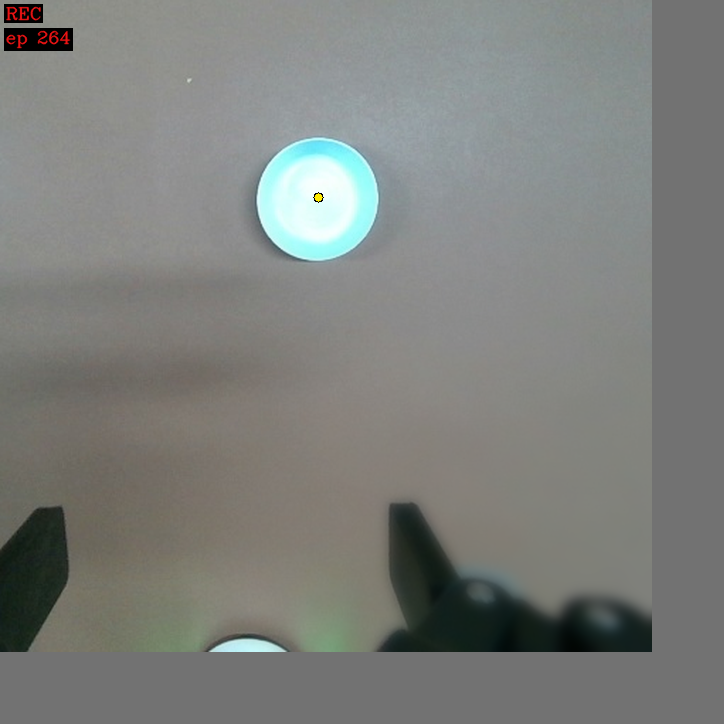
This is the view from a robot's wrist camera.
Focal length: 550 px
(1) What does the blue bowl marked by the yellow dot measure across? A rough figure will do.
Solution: 0.12 metres.
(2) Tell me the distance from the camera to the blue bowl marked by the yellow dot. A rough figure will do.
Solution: 0.58 metres.
